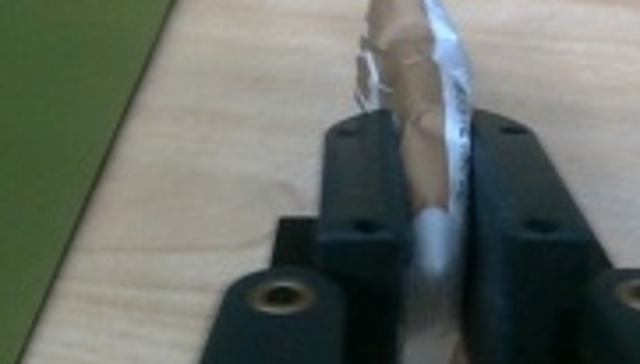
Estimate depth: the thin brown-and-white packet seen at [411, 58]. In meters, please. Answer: 0.110 meters
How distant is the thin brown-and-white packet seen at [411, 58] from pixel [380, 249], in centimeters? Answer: 4.2 centimeters
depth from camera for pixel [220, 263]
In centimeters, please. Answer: 13.5 centimeters
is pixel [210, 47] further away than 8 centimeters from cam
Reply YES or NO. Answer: YES
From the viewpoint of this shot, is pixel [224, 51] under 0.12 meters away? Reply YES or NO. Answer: NO
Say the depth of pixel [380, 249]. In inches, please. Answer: 3.0 inches
